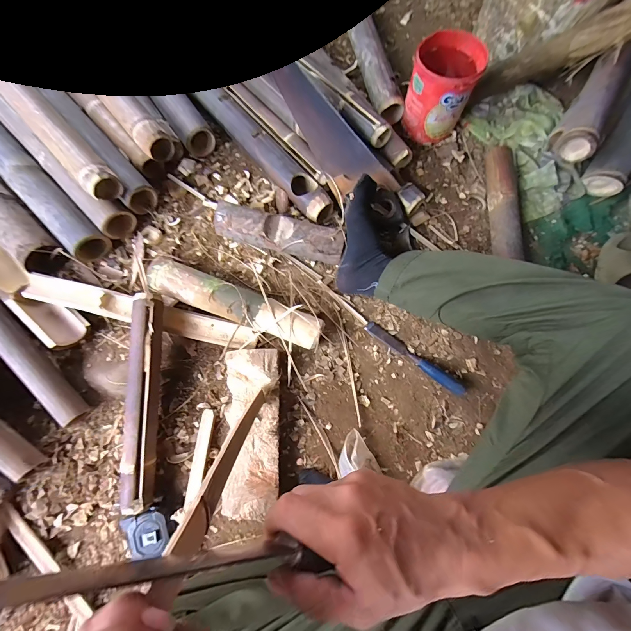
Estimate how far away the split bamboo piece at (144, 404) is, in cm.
53.5
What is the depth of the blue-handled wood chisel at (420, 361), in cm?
59.9
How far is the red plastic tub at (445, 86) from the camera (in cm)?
64.6
